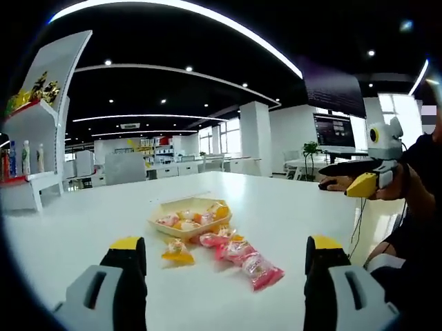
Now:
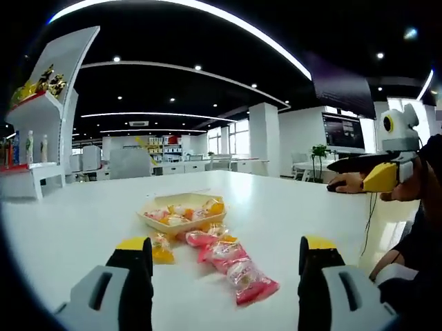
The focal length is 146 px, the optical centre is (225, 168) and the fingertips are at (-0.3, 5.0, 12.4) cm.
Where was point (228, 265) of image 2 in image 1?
[243, 259]
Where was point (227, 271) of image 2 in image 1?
[242, 264]
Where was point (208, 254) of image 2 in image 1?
[224, 252]
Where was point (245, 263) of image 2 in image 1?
[256, 256]
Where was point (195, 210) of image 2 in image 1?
[203, 214]
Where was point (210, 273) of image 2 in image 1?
[228, 268]
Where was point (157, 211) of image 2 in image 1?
[167, 217]
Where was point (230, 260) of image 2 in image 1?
[244, 255]
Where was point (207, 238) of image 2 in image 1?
[220, 239]
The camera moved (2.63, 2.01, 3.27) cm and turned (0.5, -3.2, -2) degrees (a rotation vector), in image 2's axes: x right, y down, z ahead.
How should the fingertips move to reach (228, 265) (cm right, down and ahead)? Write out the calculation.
In image 1: (243, 259)
Lens distortion: too large to triangulate
Depth ≈ 14.0 cm
Right of the camera ≈ 0.3 cm
Down from the camera ≈ 11.1 cm
Offset = (right, down, depth) - fingertips = (0.3, 11.1, 14.0) - (-0.3, 5.0, 12.4) = (0.6, 6.1, 1.6) cm
If I closed now, would that point be between the fingertips? no
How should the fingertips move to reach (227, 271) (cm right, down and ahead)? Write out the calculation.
In image 1: (242, 264)
Lens distortion: too large to triangulate
Depth ≈ 13.5 cm
Right of the camera ≈ 0.2 cm
Down from the camera ≈ 11.6 cm
Offset = (right, down, depth) - fingertips = (0.2, 11.6, 13.5) - (-0.3, 5.0, 12.4) = (0.5, 6.6, 1.1) cm
If I closed now, would that point be between the fingertips? no
